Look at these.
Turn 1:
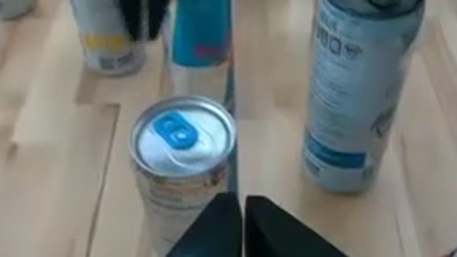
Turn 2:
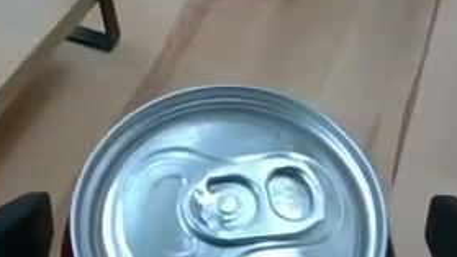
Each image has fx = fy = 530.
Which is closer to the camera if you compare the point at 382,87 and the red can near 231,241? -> red can near 231,241
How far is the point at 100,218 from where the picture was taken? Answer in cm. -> 9.0
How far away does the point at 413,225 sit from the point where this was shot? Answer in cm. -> 22.7
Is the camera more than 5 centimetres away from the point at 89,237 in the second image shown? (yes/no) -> Yes.
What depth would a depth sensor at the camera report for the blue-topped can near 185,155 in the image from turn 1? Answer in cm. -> 24.6
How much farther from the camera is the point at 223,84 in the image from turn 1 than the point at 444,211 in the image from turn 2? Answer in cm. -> 30.8
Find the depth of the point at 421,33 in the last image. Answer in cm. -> 30.0
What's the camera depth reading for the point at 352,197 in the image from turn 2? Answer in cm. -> 9.4
